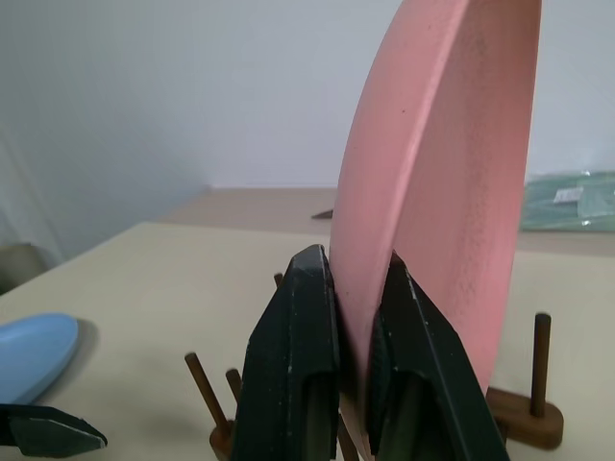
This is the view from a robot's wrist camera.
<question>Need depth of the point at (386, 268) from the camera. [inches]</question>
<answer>It's about 2.5 inches away.</answer>
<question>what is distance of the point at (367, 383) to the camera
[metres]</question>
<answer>0.064 metres or so.</answer>
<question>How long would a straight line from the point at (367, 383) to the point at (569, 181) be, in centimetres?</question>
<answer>That's roughly 54.6 centimetres.</answer>
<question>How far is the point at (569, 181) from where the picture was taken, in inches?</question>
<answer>It's about 19.1 inches away.</answer>
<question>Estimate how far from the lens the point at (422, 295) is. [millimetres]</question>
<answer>About 67 millimetres from the camera.</answer>
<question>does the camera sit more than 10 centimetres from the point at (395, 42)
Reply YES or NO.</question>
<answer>NO</answer>
